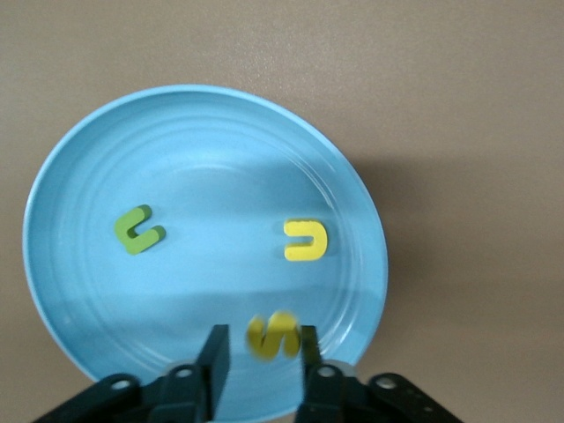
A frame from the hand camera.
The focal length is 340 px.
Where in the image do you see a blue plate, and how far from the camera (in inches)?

(221,159), 7 inches

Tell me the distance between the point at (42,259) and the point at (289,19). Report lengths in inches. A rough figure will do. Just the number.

7

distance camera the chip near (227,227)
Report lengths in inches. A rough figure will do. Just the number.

No chip in this image.

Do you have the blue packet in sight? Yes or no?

No.

